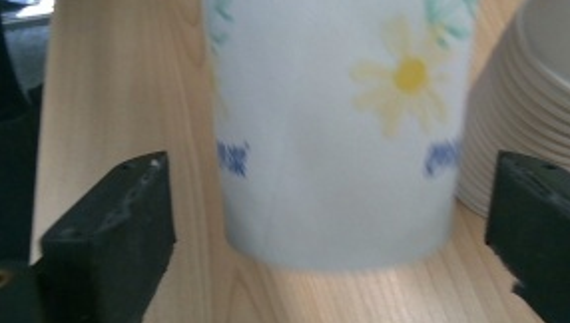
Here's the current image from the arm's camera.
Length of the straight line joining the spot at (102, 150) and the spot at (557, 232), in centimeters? Somewhere around 23.4 centimeters.
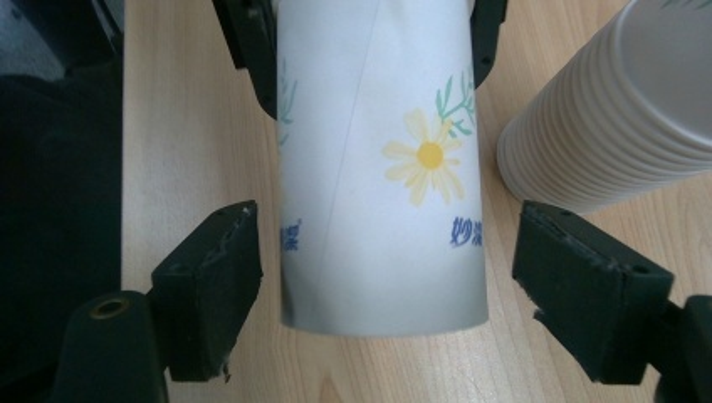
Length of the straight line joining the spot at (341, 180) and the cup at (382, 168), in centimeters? Somewhere around 0.9 centimeters.
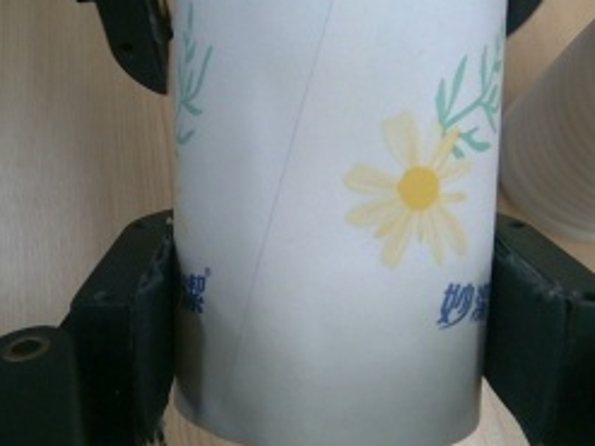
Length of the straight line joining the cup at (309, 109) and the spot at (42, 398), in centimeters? Somewhere around 4.4 centimeters.
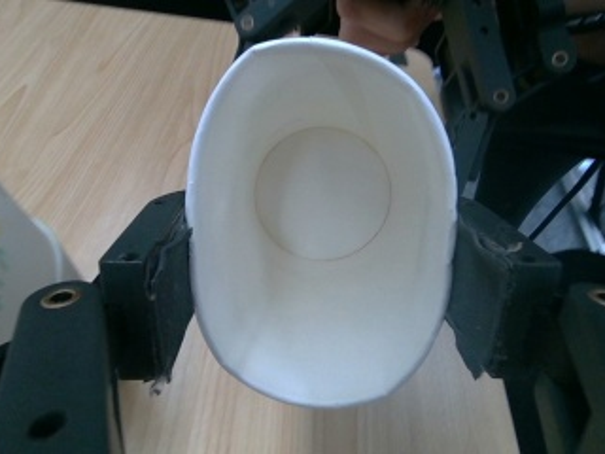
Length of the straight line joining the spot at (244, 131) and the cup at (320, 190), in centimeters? Somewhere around 3.6 centimeters.
